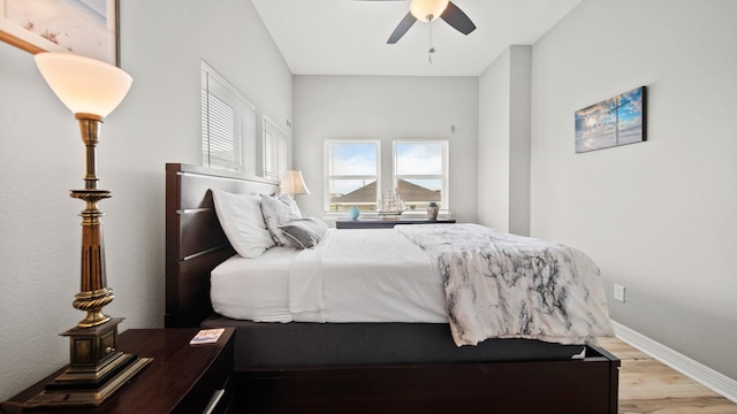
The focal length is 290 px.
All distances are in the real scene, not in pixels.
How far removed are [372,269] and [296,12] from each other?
2.87 m

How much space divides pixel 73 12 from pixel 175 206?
766 millimetres

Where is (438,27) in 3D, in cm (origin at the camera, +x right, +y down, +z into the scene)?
(77, -200, 316)

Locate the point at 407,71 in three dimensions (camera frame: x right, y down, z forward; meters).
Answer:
(0.59, -2.06, 4.34)

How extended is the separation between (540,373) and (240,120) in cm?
276

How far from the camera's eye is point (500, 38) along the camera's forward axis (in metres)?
3.47

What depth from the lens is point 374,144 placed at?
4586mm

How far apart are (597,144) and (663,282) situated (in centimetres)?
127

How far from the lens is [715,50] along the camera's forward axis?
177cm

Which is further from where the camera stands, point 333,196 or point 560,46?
point 333,196

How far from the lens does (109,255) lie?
1.15 meters

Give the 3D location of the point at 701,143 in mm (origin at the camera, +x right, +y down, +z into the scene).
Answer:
(2160, -414, 1848)

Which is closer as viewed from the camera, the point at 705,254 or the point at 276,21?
the point at 705,254

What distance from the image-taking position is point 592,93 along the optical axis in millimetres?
2736

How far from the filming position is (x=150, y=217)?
138cm

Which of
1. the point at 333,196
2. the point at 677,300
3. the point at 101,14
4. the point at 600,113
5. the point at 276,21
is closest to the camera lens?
the point at 101,14

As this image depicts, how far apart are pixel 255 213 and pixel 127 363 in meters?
1.11

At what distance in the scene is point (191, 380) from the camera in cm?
82

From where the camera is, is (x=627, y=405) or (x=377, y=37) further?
(x=377, y=37)

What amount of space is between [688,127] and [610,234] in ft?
3.29

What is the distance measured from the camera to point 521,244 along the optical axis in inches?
67.1

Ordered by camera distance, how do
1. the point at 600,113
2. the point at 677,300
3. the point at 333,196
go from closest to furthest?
the point at 677,300 < the point at 600,113 < the point at 333,196

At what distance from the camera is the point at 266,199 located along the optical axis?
78.6 inches
